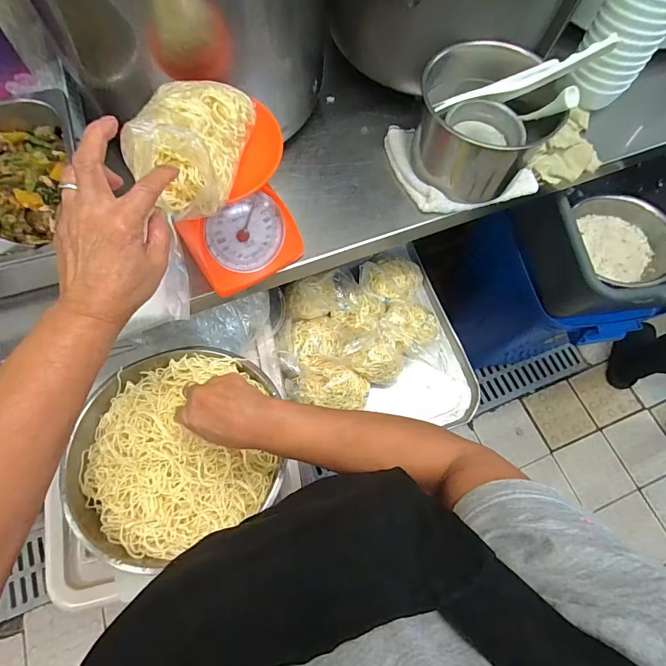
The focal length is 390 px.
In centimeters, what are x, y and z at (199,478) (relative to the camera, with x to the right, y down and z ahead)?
(-17.2, 18.7, 50.5)

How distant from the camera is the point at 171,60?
46.4 centimetres

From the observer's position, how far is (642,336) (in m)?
1.36

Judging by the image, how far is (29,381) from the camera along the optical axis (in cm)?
26.8

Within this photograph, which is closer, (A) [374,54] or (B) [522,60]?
(B) [522,60]

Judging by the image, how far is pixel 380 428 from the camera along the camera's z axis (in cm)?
36.7

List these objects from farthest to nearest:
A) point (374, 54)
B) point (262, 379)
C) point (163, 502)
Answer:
point (374, 54) > point (262, 379) > point (163, 502)

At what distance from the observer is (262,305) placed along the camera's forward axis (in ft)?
2.14

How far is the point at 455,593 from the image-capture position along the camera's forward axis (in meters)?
0.19

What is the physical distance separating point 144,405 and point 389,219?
0.45 meters

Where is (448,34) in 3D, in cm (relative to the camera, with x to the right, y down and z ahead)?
(18.6, -47.8, 62.8)

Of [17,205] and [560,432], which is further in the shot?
[560,432]

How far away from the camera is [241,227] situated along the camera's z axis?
1.666ft

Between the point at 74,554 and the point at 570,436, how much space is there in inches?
55.44

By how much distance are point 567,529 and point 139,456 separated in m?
0.48

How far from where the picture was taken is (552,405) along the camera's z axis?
137.1 cm

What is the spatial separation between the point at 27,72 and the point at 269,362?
0.55 m

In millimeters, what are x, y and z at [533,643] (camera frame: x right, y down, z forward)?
(83, 128, 162)

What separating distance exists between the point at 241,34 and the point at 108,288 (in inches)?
16.23

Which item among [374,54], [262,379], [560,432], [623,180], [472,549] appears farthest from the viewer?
[560,432]

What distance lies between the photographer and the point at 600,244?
33.89 inches

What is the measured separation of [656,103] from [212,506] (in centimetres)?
118.8

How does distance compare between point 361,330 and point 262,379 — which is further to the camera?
point 361,330
